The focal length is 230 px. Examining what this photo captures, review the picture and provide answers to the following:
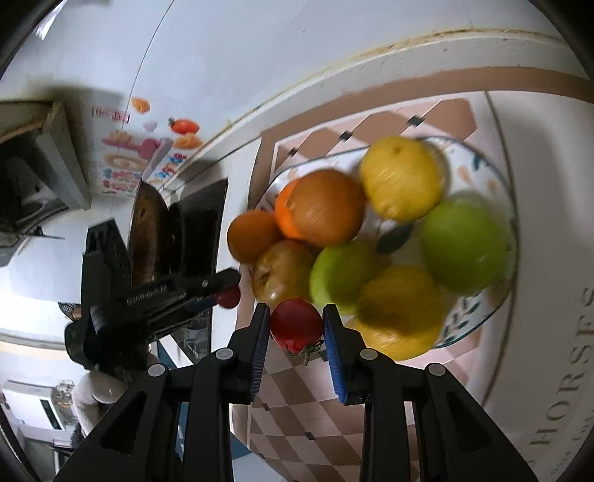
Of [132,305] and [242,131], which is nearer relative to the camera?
[132,305]

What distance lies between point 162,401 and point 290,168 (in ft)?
0.812

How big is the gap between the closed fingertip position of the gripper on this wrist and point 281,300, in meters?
0.058

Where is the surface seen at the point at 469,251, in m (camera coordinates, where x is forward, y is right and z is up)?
(0.097, 0.093, 0.001)

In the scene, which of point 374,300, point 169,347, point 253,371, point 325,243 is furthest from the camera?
point 169,347

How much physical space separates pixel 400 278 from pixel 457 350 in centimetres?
9.5

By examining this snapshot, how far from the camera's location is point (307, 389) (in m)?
0.231

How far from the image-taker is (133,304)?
0.133 m

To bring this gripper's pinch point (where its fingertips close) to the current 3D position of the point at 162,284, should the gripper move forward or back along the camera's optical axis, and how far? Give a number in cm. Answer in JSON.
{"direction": "forward", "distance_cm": 2.0}

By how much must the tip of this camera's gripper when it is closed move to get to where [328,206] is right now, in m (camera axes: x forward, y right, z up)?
(0.009, 0.019, 0.065)

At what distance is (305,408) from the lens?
229 millimetres

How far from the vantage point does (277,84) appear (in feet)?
0.786

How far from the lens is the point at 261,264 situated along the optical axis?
0.664 feet

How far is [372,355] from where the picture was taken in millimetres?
75

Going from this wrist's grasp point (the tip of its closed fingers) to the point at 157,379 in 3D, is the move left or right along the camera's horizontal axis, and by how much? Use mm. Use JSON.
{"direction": "left", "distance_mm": 47}

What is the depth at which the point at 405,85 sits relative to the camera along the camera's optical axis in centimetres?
17.7

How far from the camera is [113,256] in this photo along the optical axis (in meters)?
0.161

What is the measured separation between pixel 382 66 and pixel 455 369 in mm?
294

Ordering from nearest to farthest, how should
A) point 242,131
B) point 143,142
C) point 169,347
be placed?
point 242,131 < point 143,142 < point 169,347

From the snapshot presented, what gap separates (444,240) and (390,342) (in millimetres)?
64

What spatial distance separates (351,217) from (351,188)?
0.060 ft

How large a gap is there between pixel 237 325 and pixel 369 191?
286 mm

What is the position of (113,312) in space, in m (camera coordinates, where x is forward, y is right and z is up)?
(0.123, -0.131, -0.044)

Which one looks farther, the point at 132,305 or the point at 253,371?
the point at 132,305

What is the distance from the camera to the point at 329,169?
14.3 centimetres

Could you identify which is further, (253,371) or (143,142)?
(143,142)

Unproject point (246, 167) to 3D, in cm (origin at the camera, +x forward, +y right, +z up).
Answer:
(37.2, -8.4, 14.6)
